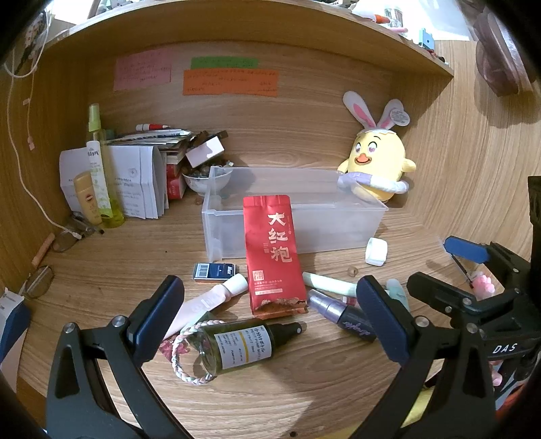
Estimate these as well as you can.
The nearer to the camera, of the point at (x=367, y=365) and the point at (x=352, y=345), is the point at (x=367, y=365).
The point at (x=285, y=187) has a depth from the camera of 39.9cm.
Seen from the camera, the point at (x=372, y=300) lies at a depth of 8.4cm.
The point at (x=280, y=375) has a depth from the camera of 14.4cm.
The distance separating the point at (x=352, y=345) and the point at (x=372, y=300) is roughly 12.8cm.
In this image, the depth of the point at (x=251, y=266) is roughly 20.4cm.
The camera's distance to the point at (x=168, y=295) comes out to 8.4cm.
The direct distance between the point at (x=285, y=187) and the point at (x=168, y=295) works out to 33.8cm.
